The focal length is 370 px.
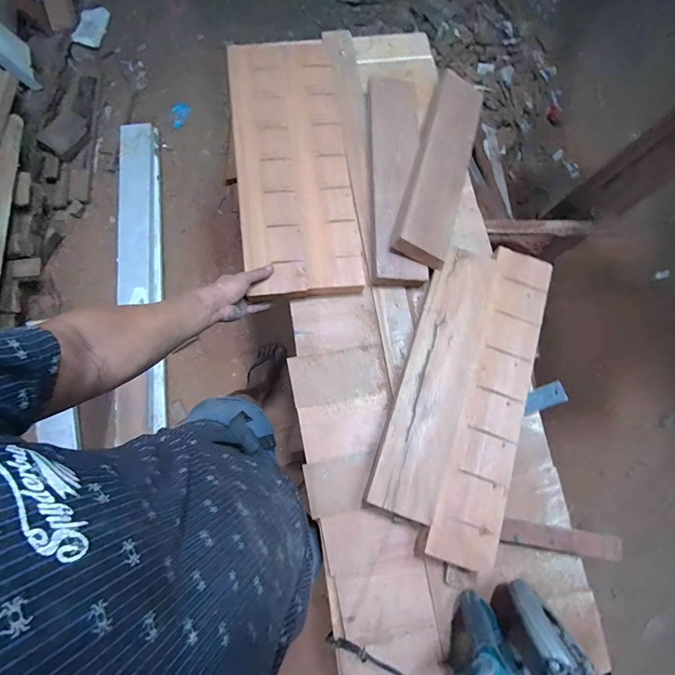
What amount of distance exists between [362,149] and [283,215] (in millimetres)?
231

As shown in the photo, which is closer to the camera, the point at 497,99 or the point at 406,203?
the point at 406,203

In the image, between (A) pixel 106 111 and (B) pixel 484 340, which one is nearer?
(B) pixel 484 340

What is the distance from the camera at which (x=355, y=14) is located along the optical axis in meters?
1.82

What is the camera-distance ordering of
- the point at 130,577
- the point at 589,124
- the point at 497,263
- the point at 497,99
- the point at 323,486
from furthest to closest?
the point at 589,124
the point at 497,99
the point at 497,263
the point at 323,486
the point at 130,577

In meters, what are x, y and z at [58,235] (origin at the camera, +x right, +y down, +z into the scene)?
(-1.150, -0.420, 1.528)

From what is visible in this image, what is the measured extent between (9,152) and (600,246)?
2.36 m

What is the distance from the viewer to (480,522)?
599 millimetres

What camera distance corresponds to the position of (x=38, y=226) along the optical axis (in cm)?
141.0

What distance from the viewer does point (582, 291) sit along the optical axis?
1.75 metres

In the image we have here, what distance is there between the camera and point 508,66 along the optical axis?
1.71 m

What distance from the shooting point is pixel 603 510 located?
1.52 meters

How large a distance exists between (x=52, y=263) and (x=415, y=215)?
1.52m

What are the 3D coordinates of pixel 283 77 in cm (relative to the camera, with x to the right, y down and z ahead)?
(-11.8, -56.4, 80.5)

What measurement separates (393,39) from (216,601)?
1128mm

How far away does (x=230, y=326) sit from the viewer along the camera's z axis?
1.48 meters

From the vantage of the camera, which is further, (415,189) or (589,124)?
(589,124)

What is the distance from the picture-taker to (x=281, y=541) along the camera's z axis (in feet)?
1.28

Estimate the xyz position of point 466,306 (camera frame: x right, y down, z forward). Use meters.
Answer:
(0.246, -0.059, 0.704)

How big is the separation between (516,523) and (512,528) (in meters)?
0.01

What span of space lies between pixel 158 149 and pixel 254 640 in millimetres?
1779

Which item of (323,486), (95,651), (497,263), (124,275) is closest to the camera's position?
(95,651)

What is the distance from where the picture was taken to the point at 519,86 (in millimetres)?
1672
